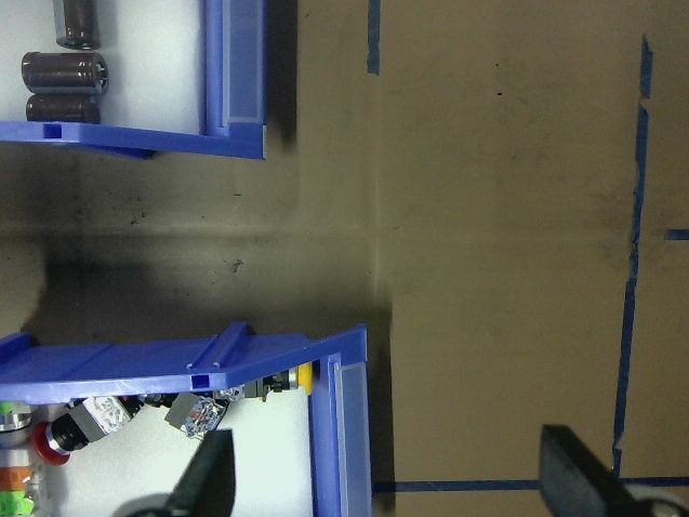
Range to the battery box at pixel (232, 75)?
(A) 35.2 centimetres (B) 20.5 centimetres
A
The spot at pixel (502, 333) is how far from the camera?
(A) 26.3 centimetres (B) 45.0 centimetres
B
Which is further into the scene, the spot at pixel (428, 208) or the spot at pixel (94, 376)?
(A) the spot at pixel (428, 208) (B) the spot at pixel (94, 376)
A
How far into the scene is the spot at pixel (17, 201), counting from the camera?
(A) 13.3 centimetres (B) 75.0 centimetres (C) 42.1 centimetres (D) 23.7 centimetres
C
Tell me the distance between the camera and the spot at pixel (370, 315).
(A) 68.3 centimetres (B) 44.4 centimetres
B
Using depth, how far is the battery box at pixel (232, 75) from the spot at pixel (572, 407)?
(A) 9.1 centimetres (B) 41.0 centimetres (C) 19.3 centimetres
B
